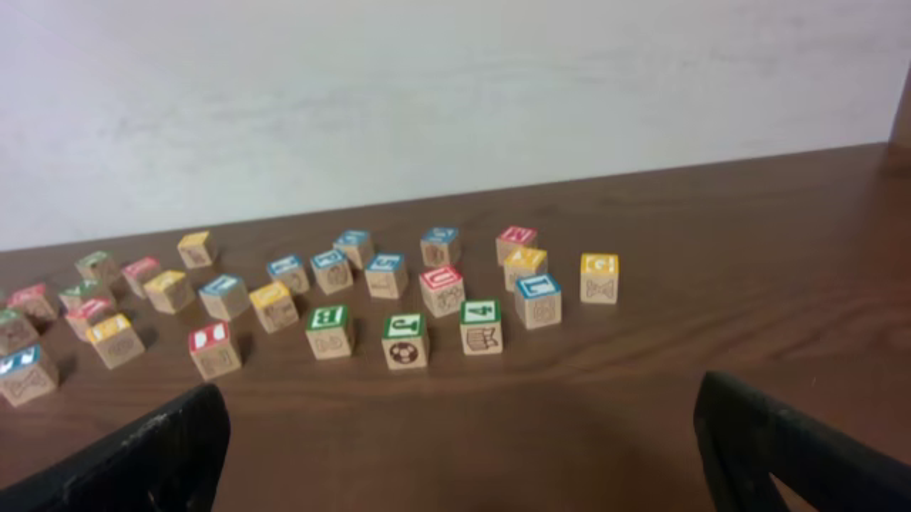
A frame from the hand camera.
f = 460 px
Q1. To grasp the fish-picture cube at (441, 279), what opening width is needed?
A1. 3.5 centimetres.

